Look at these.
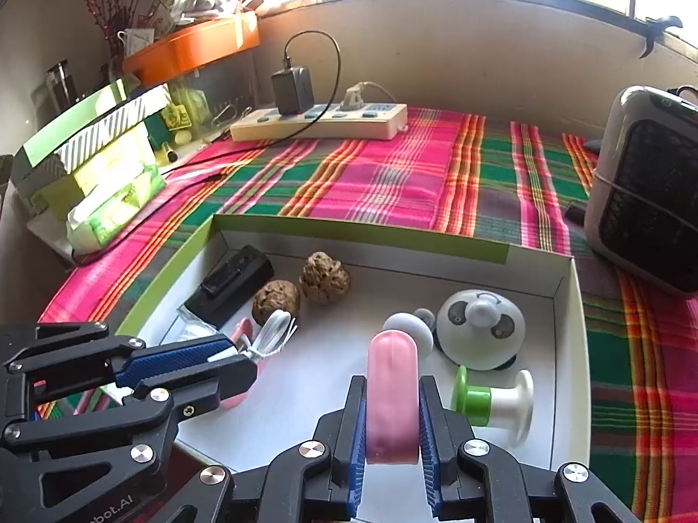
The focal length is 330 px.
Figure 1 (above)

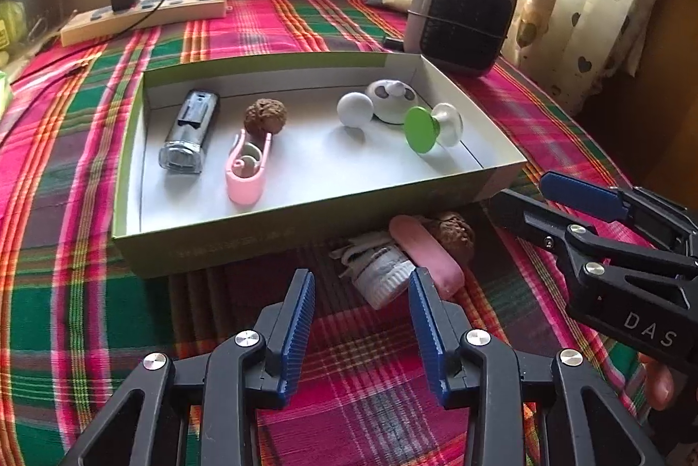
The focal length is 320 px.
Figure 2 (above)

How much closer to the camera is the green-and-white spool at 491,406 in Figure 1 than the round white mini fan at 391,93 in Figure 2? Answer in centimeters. 11.9 cm.
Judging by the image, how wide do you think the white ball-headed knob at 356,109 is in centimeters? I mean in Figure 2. 2.6 cm.
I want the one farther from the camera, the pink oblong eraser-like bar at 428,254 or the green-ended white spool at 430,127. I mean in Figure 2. The green-ended white spool.
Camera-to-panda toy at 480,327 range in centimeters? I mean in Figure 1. 15.1 cm.
